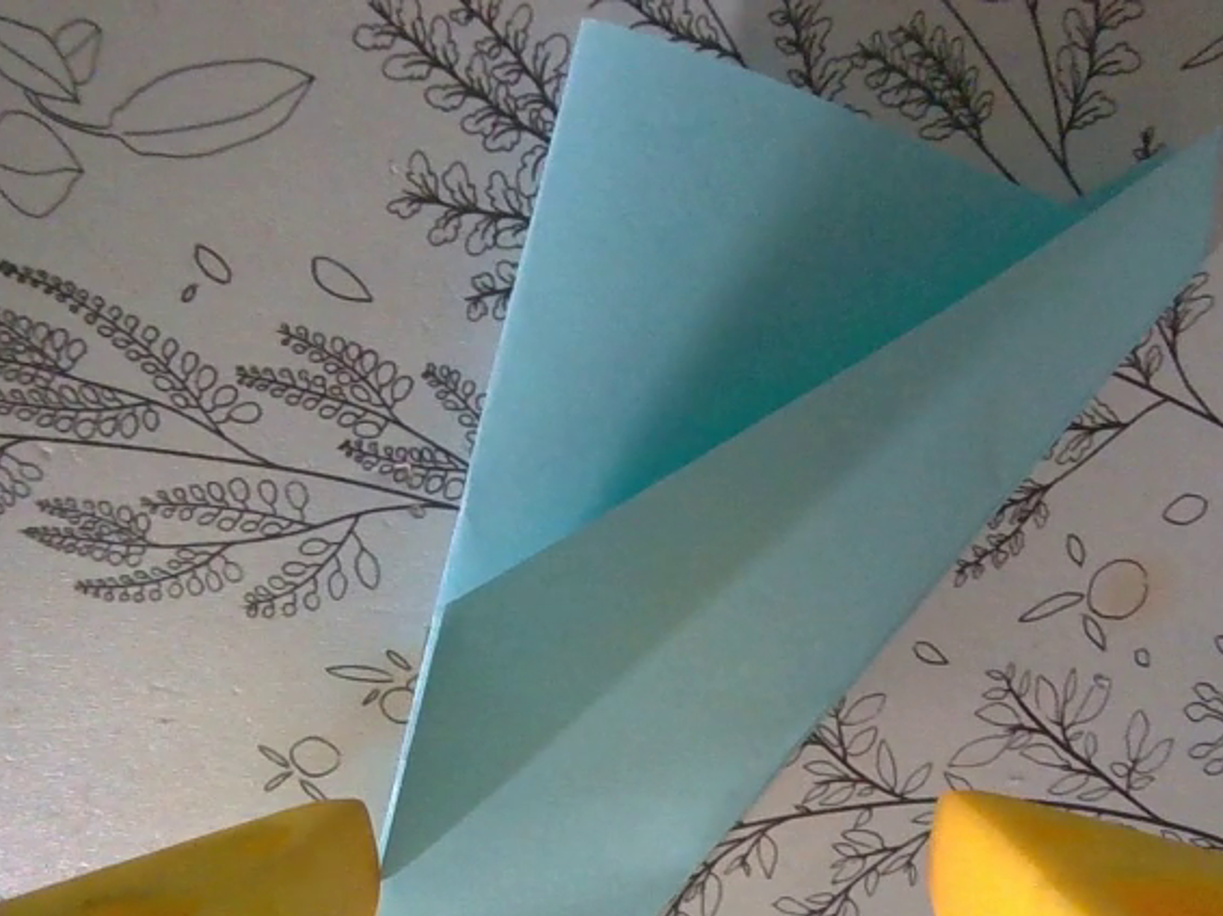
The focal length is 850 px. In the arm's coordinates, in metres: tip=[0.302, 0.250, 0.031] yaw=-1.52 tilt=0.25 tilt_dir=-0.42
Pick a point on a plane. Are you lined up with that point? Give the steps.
Plane: at (772, 497)
Where the gripper would land: (642, 780)
Error right in the picture ≈ 0.015 m
Error up in the picture ≈ 0.035 m
Picture right, in the arm's axes = (cos(yaw), sin(yaw)) = (cos(-1.52), sin(-1.52)) = (0.051, -0.999)
Picture up, in the arm's axes = (-sin(yaw), cos(yaw)) = (0.999, 0.051)
Move = error right · picture right + error up · picture up = 0.015 · (0.051, -0.999) + 0.035 · (0.999, 0.051) = (0.036, -0.013) m
Target = tip + move = (0.302, 0.250) + (0.036, -0.013) = (0.338, 0.237) m
Distance to move = √(0.036² + (-0.013)²) = 0.038 m
Lined up (within 0.02 m)? 0.038 ≥ 0.02, so no
